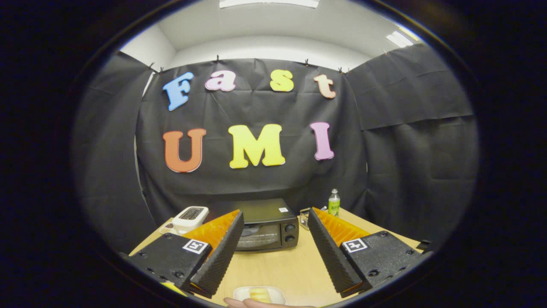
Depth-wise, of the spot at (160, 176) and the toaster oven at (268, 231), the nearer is the toaster oven at (268, 231).
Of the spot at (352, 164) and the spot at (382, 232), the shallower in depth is the spot at (382, 232).
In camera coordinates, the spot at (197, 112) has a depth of 78.1 cm.
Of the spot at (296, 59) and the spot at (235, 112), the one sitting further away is the spot at (296, 59).
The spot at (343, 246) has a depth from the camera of 6.4 cm.
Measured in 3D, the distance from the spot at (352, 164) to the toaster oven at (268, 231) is 85.9 cm.
